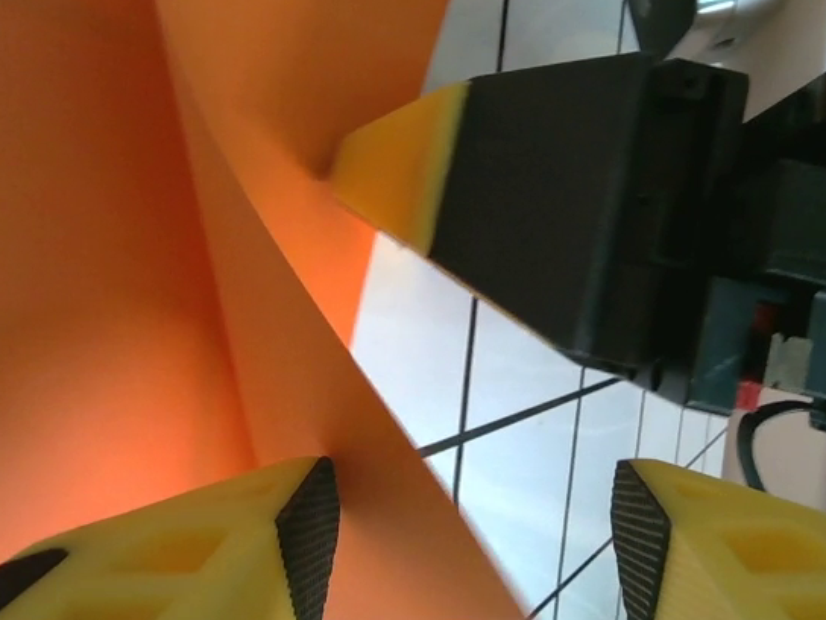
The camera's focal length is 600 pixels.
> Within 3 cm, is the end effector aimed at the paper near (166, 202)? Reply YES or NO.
NO
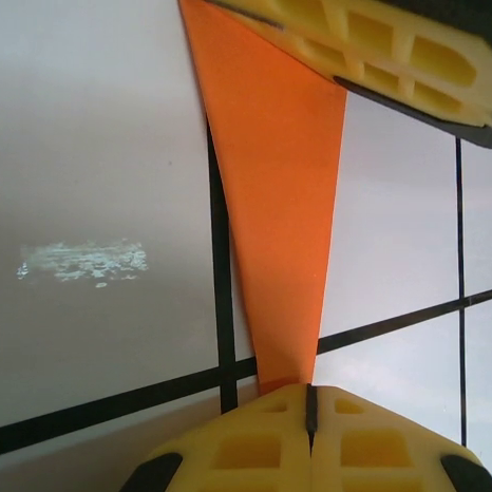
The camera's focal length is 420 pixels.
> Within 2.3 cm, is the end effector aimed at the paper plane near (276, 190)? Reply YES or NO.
NO
